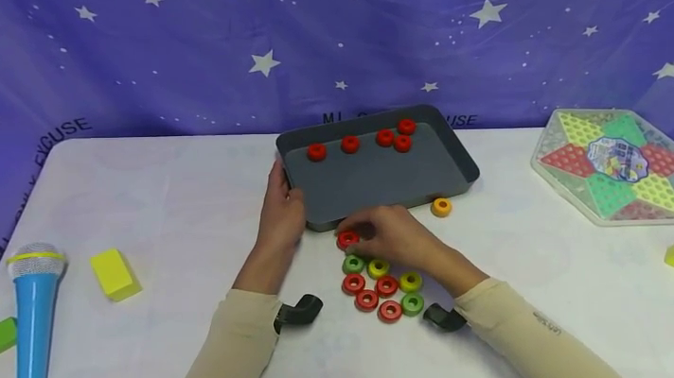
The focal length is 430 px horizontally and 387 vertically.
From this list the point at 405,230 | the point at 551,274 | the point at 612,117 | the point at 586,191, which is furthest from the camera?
the point at 612,117

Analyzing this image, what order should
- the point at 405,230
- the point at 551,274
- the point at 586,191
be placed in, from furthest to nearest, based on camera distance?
the point at 586,191 → the point at 551,274 → the point at 405,230

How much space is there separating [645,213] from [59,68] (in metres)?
0.856

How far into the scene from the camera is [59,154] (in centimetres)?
70.4

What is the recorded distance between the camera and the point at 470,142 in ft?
2.340

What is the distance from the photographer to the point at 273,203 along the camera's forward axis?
551mm

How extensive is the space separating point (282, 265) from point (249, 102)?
0.296m

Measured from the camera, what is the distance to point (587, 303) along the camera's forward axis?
524mm

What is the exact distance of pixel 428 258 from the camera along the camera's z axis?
465 mm

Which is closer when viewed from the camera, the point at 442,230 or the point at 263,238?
the point at 263,238

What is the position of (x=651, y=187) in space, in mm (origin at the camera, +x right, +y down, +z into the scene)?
(496, -3, 616)

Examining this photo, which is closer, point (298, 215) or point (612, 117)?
point (298, 215)

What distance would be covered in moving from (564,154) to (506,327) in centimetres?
38.8

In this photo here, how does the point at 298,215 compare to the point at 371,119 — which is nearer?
the point at 298,215

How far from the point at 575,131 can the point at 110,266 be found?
2.350 feet

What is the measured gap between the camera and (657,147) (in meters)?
0.667

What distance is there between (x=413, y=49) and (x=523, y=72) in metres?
0.192

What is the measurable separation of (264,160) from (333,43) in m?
0.227

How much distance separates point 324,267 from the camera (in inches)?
22.39

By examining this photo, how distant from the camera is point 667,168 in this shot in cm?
64.4

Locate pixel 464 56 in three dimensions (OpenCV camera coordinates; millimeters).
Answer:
(182, -211, 596)

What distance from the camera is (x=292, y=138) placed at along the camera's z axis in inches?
26.20

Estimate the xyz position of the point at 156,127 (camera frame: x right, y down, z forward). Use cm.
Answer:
(-27.3, -10.6, 72.0)
